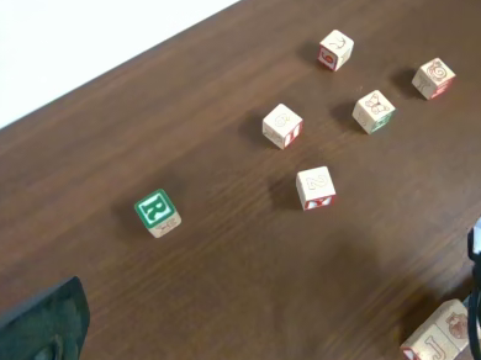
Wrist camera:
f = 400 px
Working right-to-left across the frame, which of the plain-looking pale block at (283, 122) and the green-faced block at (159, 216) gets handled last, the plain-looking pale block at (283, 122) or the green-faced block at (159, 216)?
the green-faced block

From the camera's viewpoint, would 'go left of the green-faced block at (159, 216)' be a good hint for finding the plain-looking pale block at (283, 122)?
no

